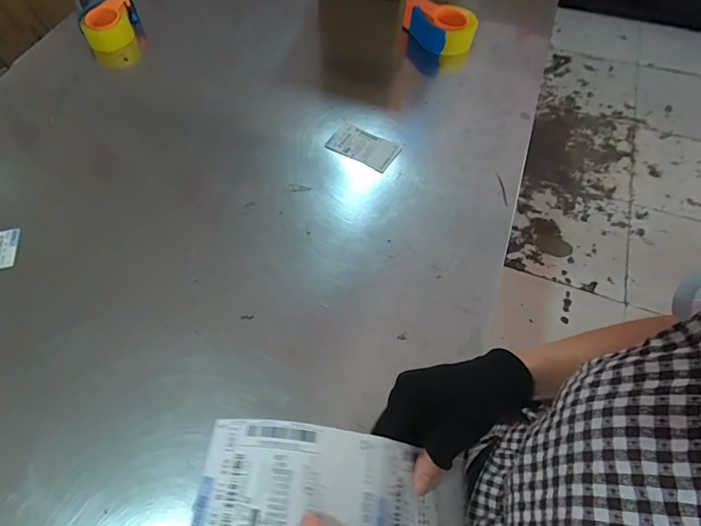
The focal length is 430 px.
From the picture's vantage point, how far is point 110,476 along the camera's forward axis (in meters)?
0.528

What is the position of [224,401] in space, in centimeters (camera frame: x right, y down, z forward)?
(-17.4, 19.0, 57.5)

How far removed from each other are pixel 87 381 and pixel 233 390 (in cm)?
22.4

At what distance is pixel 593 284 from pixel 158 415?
1.486m

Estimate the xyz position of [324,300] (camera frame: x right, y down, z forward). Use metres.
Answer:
(-0.042, 0.059, 0.668)

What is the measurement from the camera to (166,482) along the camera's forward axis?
20.79 inches

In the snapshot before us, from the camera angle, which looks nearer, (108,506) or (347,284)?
(108,506)

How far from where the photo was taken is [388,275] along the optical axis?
69.0cm

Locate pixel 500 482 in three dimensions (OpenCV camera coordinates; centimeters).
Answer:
(14.6, 21.5, 42.9)

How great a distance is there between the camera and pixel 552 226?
166.5cm

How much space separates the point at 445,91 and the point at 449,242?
0.382 m

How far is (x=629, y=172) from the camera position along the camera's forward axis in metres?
1.751

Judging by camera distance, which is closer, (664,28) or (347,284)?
(347,284)

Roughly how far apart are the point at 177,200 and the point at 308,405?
17.41 inches

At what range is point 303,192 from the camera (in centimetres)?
76.9

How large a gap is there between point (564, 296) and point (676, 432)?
143.2cm

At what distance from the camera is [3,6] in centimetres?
148.0

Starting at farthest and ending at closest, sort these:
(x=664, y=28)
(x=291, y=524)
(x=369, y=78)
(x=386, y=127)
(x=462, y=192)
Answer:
1. (x=664, y=28)
2. (x=369, y=78)
3. (x=386, y=127)
4. (x=462, y=192)
5. (x=291, y=524)

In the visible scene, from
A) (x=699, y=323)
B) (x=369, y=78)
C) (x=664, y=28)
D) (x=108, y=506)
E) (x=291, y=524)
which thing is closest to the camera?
(x=699, y=323)

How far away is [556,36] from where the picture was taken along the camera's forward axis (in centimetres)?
202.2

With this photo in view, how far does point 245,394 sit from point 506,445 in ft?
1.086

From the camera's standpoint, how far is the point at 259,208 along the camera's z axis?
0.745 metres

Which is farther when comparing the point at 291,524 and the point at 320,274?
the point at 320,274
